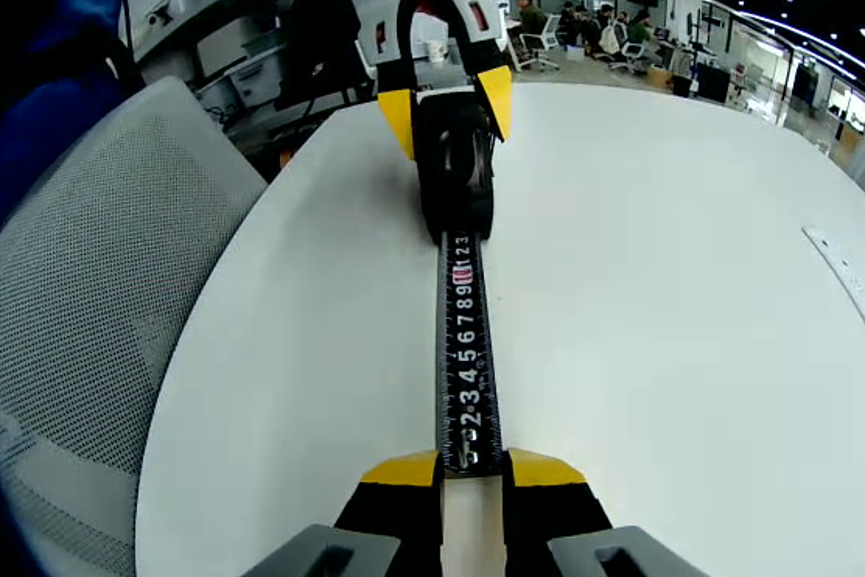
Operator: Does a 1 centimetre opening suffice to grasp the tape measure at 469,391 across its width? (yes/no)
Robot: no
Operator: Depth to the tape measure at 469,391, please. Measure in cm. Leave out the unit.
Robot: 13
